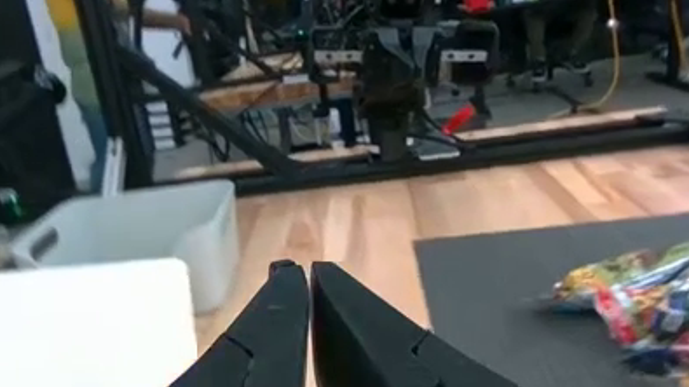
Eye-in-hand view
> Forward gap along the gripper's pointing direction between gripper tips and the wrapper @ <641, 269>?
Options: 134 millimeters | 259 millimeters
259 millimeters
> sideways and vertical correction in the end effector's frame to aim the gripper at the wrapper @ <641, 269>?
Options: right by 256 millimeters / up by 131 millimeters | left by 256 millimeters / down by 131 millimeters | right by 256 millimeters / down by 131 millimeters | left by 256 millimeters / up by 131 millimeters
right by 256 millimeters / down by 131 millimeters
